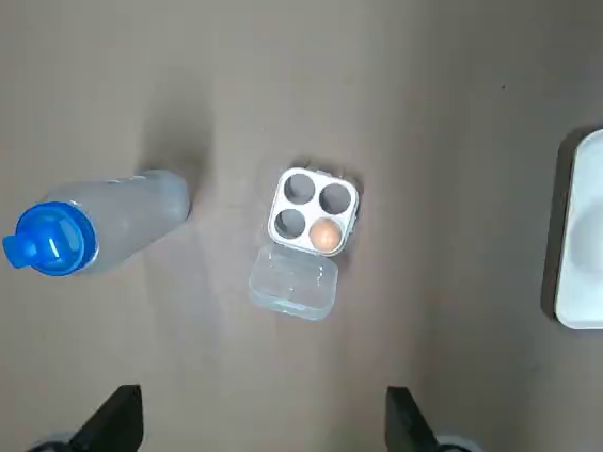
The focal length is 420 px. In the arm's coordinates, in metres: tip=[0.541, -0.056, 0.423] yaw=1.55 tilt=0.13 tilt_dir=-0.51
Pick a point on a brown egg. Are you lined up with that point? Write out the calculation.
Brown egg: pixel (326, 233)
Going straight down, the gripper lands at: (305, 225)
Error right in the image ≈ 0.026 m
Error up in the image ≈ -0.006 m
Image right, in the arm's axes = (cos(yaw), sin(yaw)) = (cos(1.55), sin(1.55)) = (0.021, 1.000)
Image up, in the arm's axes = (-sin(yaw), cos(yaw)) = (-1.000, 0.021)
Move = error right * image right + error up * image up = 0.026 * (0.021, 1.000) + (-0.006) * (-1.000, 0.021) = (0.007, 0.026) m
Target = tip + move = (0.541, -0.056) + (0.007, 0.026) = (0.548, -0.030) m
Length of the move = sqrt(0.007^2 + 0.026^2) = 0.027 m
Lined up (within 0.02 m)? 0.027 >= 0.02, so no
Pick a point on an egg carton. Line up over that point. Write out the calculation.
Egg carton: pixel (310, 196)
Going straight down, the gripper lands at: (305, 225)
Error right in the image ≈ 0.005 m
Error up in the image ≈ 0.037 m
Image right, in the arm's axes = (cos(yaw), sin(yaw)) = (cos(1.55), sin(1.55)) = (0.021, 1.000)
Image up, in the arm's axes = (-sin(yaw), cos(yaw)) = (-1.000, 0.021)
Move = error right * image right + error up * image up = 0.005 * (0.021, 1.000) + 0.037 * (-1.000, 0.021) = (-0.037, 0.006) m
Target = tip + move = (0.541, -0.056) + (-0.037, 0.006) = (0.504, -0.050) m
Length of the move = sqrt((-0.037)^2 + 0.006^2) = 0.037 m
Already lined up (within 0.02 m)? 0.037 >= 0.02, so no
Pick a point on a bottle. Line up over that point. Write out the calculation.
Bottle: pixel (86, 226)
Going straight down, the gripper lands at: (305, 225)
Error right in the image ≈ -0.178 m
Error up in the image ≈ 0.031 m
Image right, in the arm's axes = (cos(yaw), sin(yaw)) = (cos(1.55), sin(1.55)) = (0.021, 1.000)
Image up, in the arm's axes = (-sin(yaw), cos(yaw)) = (-1.000, 0.021)
Move = error right * image right + error up * image up = -0.178 * (0.021, 1.000) + 0.031 * (-1.000, 0.021) = (-0.035, -0.177) m
Target = tip + move = (0.541, -0.056) + (-0.035, -0.177) = (0.506, -0.233) m
Length of the move = sqrt((-0.035)^2 + (-0.177)^2) = 0.180 m
Already lined up (within 0.02 m)? 0.180 >= 0.02, so no
